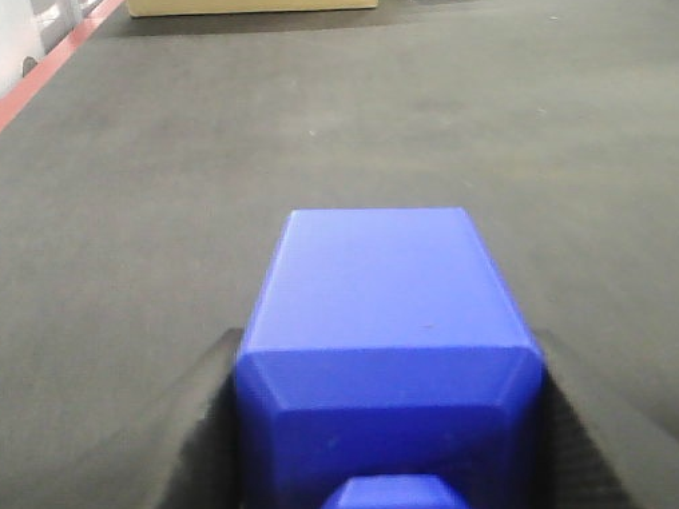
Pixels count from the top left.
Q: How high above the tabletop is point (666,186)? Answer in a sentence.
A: Relative to the tabletop, the height of point (666,186) is 0 mm.
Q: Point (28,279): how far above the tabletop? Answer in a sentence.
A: Point (28,279) is 0 mm above the tabletop.
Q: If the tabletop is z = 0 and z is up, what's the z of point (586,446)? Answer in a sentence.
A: Relative to the tabletop, the height of point (586,446) is 246 mm.
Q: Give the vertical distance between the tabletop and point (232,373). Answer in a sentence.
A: Measured up from the tabletop, point (232,373) is at 244 mm.
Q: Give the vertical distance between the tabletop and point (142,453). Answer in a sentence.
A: Point (142,453) is 249 mm above the tabletop.
